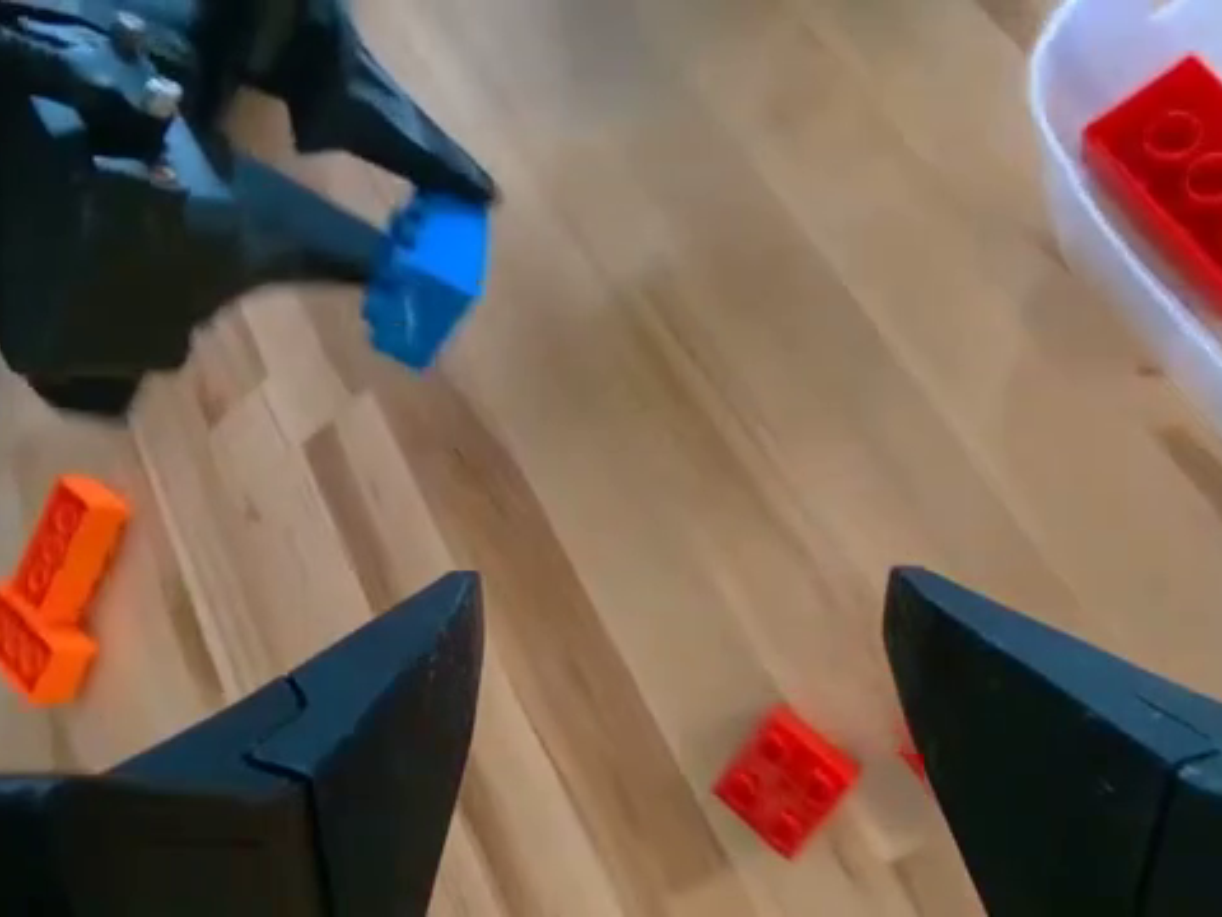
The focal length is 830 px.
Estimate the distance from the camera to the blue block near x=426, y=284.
23.1 centimeters
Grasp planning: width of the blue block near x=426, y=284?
2.8 centimeters
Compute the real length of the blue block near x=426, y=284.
5.0 centimeters
